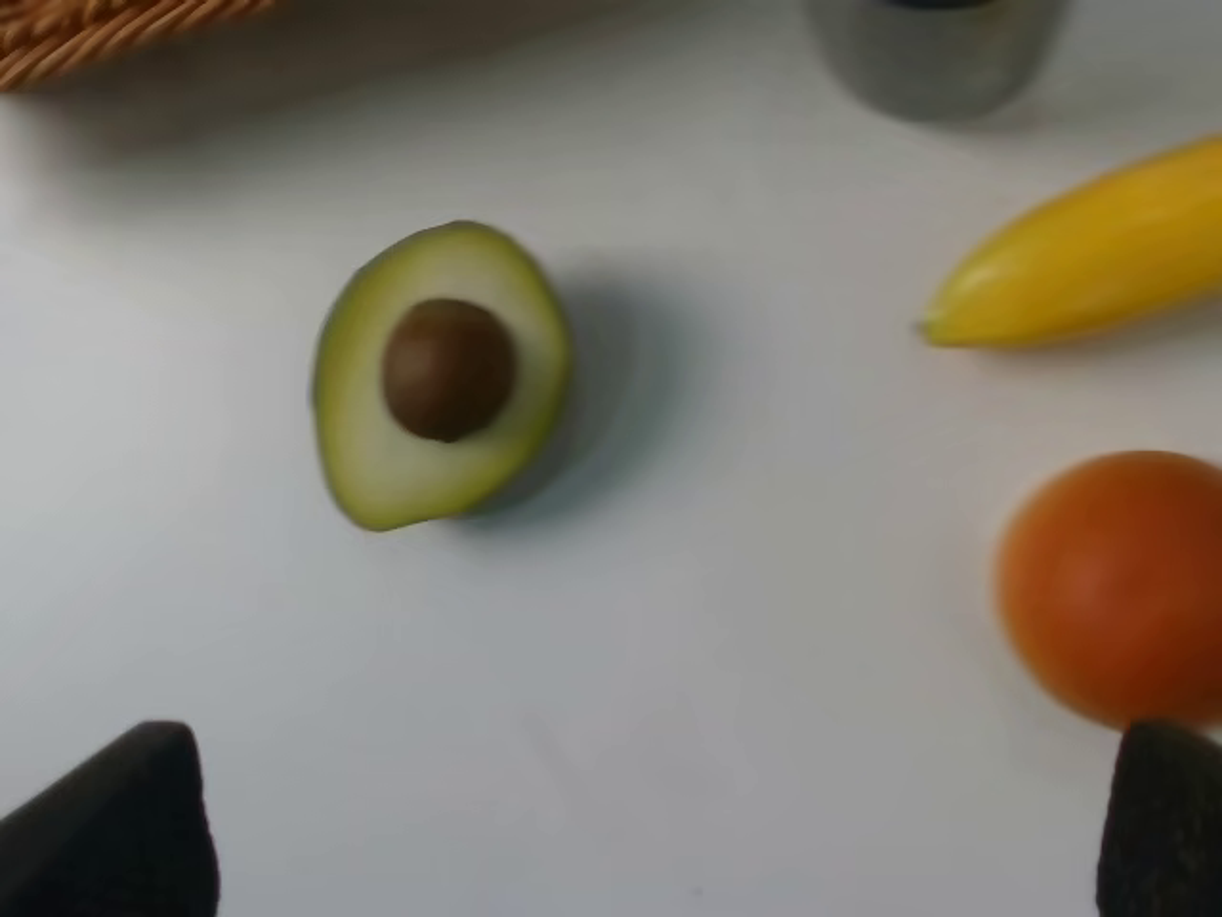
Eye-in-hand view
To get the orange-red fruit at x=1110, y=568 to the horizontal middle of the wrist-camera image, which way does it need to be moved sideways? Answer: left
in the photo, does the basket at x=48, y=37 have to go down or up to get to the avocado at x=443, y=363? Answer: down
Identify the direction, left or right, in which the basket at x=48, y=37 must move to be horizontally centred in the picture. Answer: right
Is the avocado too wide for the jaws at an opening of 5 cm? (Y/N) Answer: Y
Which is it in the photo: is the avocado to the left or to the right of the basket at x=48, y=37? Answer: right
